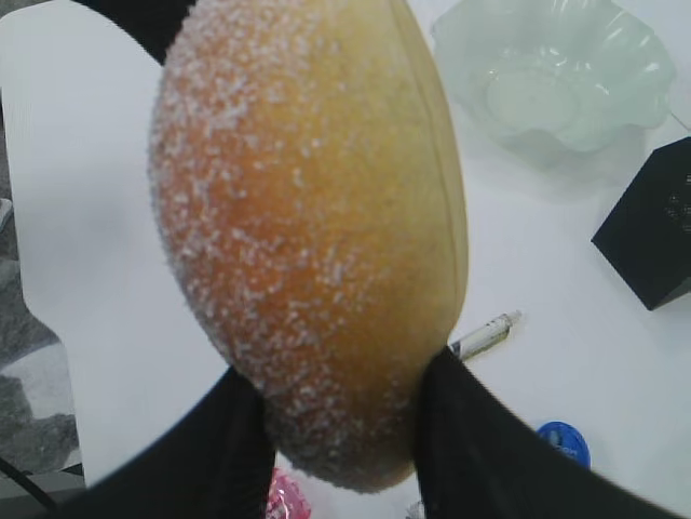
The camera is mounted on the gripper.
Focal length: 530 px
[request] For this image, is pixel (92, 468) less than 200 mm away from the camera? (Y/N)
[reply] N
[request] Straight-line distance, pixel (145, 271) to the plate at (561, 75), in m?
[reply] 0.449 m
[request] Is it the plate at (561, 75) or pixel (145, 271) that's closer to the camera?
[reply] pixel (145, 271)
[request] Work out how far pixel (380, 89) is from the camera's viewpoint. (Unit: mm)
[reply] 86 mm
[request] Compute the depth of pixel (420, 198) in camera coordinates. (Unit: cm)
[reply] 8.9 cm
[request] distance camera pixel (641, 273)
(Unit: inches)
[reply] 15.9 in
